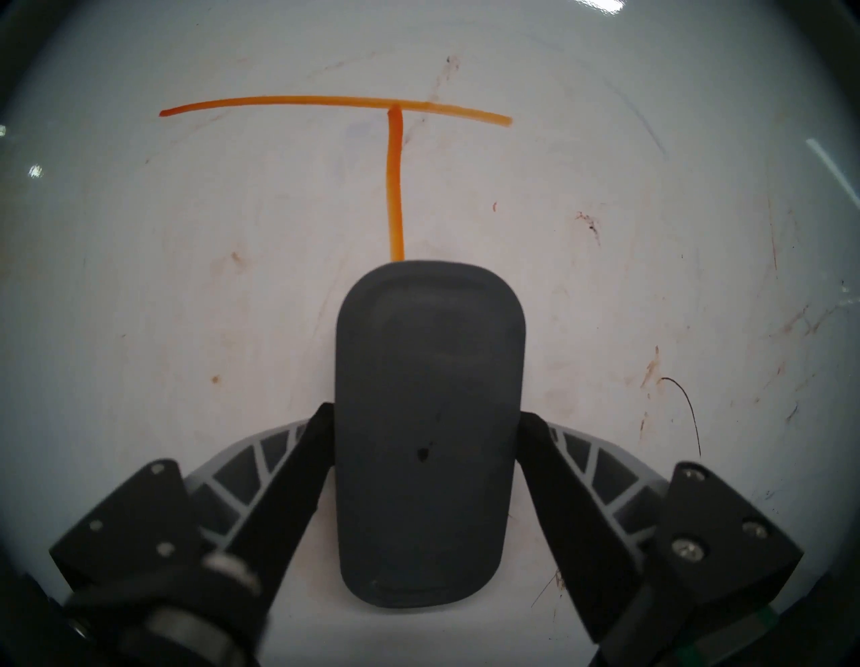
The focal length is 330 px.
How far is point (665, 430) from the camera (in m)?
0.143
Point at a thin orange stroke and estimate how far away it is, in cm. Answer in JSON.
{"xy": [395, 114], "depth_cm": 10.6}
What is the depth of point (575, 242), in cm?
12.3
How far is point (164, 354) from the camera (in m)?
0.104
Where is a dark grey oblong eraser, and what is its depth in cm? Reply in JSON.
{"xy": [431, 334], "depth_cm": 9.0}
